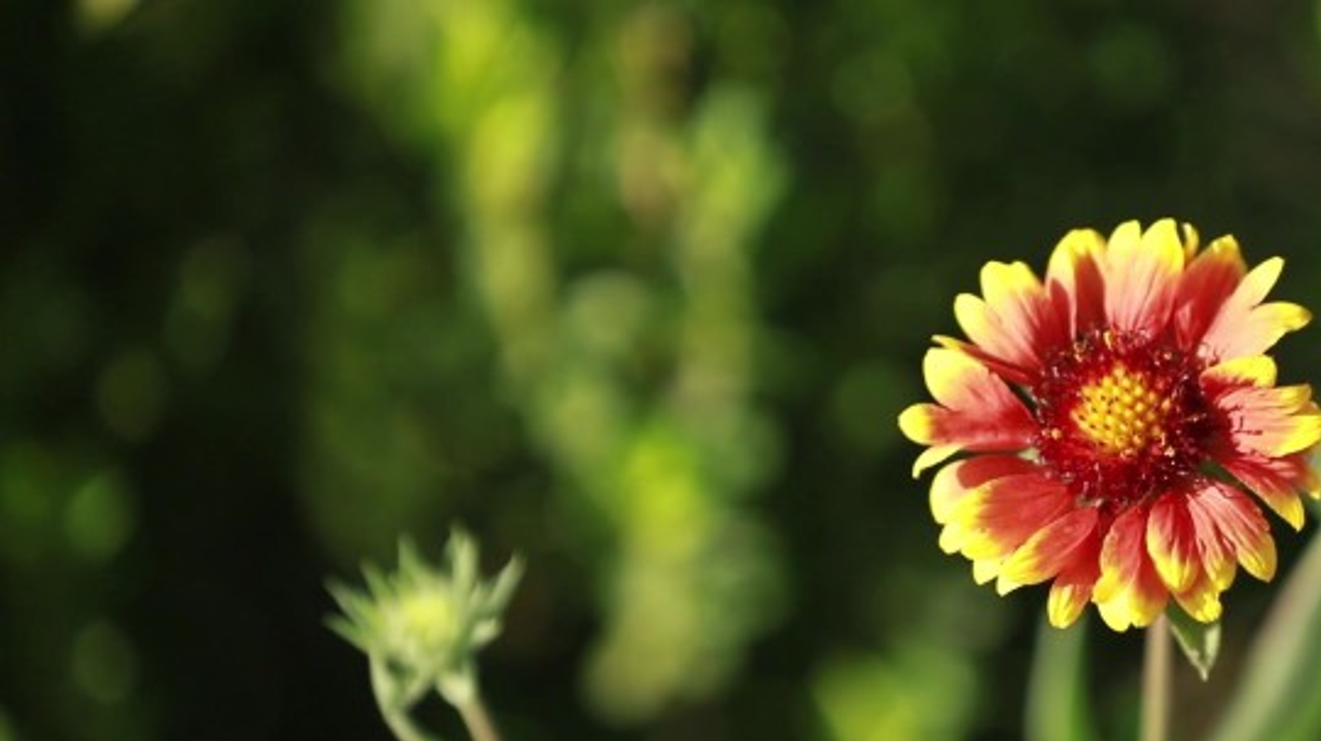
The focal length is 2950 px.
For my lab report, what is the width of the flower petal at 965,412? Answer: 12 mm
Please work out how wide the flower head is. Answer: 52 mm
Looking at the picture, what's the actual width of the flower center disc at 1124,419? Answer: 24 mm
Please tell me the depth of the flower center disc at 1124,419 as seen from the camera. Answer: 379 mm
